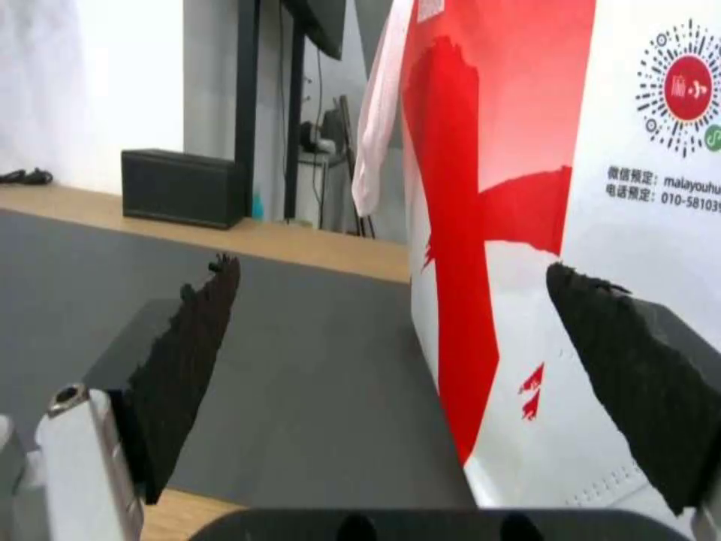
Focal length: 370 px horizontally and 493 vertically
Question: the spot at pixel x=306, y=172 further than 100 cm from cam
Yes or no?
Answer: Yes.

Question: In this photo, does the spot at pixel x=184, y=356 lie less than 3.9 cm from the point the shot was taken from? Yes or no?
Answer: No.

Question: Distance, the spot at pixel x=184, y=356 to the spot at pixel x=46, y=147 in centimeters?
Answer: About 106.0 cm.

